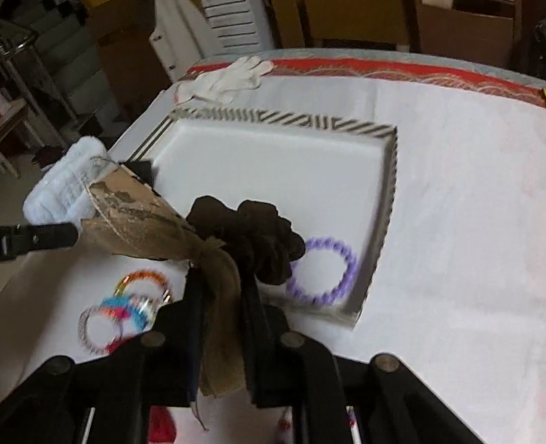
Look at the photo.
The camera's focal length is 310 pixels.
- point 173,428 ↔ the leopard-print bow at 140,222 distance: 19.6 centimetres
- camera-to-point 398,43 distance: 80.1 centimetres
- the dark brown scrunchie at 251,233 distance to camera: 13.9 centimetres
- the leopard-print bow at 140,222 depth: 12.1 centimetres
